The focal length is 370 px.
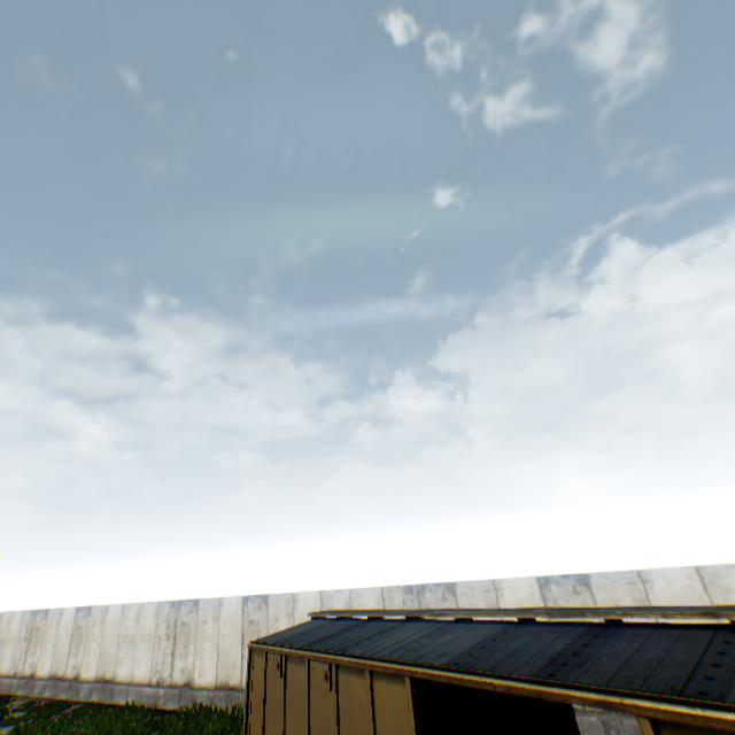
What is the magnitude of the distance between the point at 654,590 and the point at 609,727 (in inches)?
132

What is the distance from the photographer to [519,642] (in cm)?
427

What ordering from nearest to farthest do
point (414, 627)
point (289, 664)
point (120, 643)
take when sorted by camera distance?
point (414, 627)
point (289, 664)
point (120, 643)

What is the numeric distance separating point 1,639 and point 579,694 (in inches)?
1217

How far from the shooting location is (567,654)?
12.1ft

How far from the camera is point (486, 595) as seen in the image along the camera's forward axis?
1084 centimetres

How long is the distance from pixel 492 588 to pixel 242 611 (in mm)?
9669

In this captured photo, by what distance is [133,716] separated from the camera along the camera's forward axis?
43.5 feet

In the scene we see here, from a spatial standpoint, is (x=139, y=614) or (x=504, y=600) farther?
(x=139, y=614)

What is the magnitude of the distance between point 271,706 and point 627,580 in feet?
29.5

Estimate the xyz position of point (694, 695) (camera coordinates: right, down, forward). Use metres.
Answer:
(2.28, 2.29, 2.57)

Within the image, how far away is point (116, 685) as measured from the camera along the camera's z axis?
52.0ft

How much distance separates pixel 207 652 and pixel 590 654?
635 inches

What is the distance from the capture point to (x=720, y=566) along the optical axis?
887cm

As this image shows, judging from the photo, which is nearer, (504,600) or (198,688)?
(504,600)

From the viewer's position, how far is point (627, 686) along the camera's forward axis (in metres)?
2.87

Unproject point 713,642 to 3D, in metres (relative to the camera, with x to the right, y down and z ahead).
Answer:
(3.05, 2.43, 3.24)

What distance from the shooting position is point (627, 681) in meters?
2.94

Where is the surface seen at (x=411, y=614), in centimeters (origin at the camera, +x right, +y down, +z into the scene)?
(76, 423, 629)

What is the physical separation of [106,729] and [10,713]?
28.0 ft

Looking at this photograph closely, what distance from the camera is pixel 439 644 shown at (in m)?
4.84

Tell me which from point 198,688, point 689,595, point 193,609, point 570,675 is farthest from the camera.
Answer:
point 193,609
